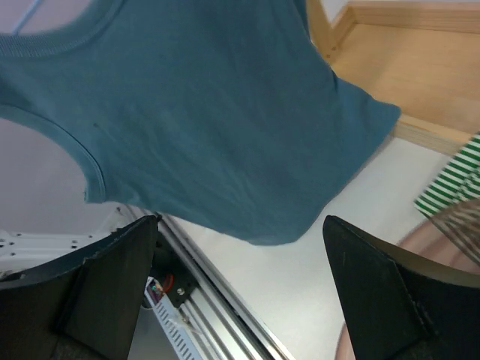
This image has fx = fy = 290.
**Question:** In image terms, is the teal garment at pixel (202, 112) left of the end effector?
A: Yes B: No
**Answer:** A

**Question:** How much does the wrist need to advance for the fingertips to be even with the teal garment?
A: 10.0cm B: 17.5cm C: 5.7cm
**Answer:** B

